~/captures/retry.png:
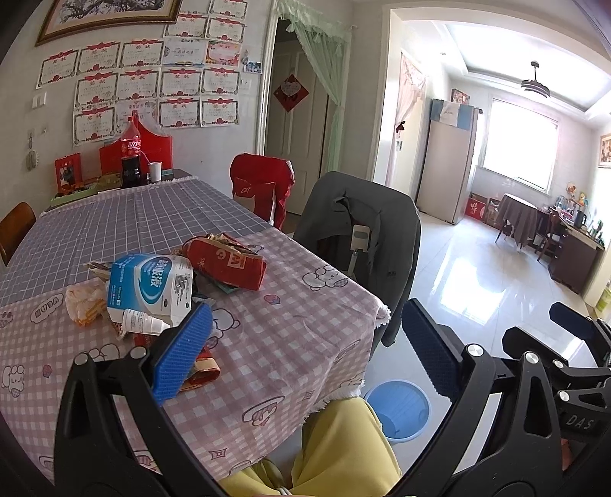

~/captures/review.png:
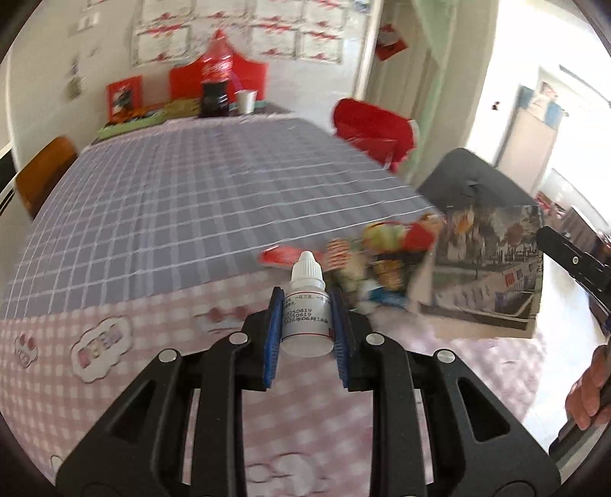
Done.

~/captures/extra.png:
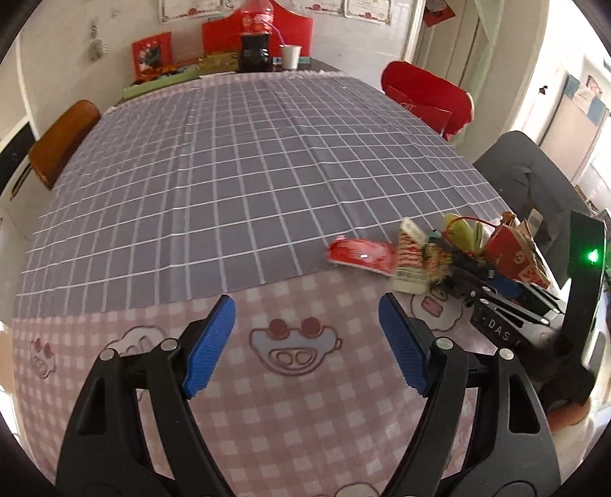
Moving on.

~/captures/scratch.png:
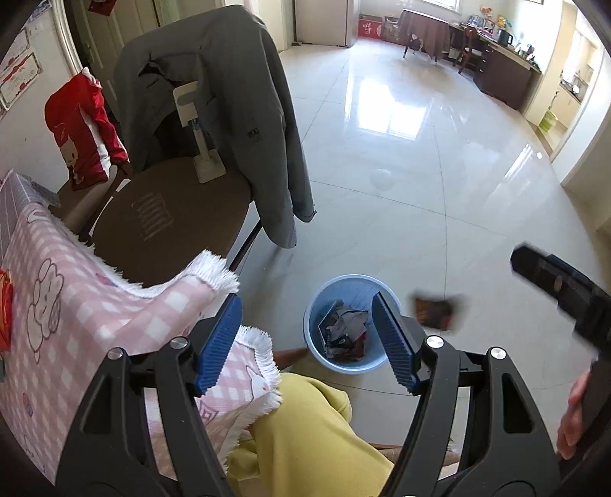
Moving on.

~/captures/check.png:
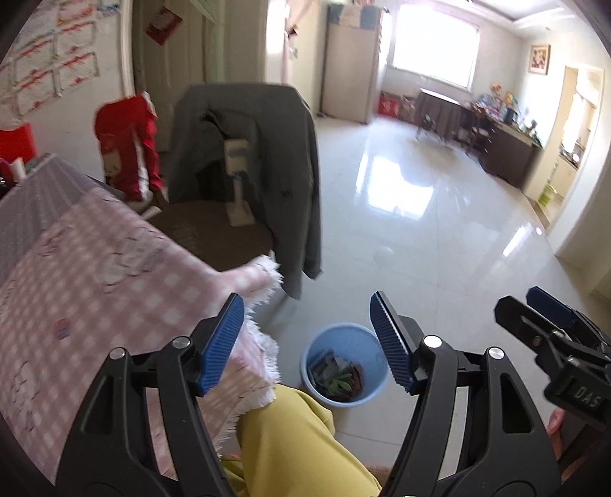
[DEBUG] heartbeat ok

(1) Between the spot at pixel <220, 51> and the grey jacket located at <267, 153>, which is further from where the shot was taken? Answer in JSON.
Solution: {"estimate": "spot at pixel <220, 51>"}
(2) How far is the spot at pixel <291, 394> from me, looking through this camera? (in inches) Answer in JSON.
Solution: {"estimate_in": 12.0}
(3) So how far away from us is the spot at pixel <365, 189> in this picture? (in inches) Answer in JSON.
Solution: {"estimate_in": 66.1}
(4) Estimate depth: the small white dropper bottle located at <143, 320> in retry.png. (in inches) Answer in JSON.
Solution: {"estimate_in": 8.6}
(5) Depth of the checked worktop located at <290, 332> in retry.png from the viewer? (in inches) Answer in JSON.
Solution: {"estimate_in": 11.7}
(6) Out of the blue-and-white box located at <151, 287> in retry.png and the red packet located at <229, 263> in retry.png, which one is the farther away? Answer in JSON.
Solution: {"estimate": "red packet"}
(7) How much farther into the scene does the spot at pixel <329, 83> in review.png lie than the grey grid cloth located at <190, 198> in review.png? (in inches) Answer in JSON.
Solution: {"estimate_in": 32.7}
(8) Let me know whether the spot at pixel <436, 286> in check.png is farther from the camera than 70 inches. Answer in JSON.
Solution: {"estimate": false}
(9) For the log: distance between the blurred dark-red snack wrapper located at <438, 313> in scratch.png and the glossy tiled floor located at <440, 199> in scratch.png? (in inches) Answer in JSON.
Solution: {"estimate_in": 22.2}
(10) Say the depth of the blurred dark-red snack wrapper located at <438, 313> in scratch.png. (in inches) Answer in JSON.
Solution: {"estimate_in": 29.8}
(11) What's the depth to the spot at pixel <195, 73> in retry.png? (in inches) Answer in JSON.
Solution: {"estimate_in": 42.2}
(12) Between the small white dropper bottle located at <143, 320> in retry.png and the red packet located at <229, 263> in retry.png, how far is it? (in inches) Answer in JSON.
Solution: {"estimate_in": 6.5}
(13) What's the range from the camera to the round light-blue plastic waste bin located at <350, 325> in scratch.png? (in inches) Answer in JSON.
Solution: {"estimate_in": 27.2}
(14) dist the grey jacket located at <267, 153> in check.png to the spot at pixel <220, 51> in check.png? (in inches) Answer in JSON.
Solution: {"estimate_in": 68.4}
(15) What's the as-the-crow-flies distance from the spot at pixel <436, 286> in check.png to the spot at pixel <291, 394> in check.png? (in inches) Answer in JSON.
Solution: {"estimate_in": 40.3}
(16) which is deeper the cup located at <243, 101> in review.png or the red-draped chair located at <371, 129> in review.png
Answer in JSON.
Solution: {"estimate": "red-draped chair"}
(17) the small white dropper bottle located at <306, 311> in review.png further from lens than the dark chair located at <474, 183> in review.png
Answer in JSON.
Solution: {"estimate": false}
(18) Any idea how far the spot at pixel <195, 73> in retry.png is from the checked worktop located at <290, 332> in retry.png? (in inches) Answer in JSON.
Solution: {"estimate_in": 60.0}
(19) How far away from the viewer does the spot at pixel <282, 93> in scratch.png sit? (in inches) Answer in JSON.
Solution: {"estimate_in": 14.0}
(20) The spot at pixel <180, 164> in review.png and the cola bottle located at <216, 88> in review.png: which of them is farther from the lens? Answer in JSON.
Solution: {"estimate": "cola bottle located at <216, 88> in review.png"}
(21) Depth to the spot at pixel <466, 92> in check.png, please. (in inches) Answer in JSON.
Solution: {"estimate_in": 113.1}
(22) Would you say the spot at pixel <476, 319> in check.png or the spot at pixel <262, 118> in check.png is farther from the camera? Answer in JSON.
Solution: {"estimate": "spot at pixel <476, 319> in check.png"}
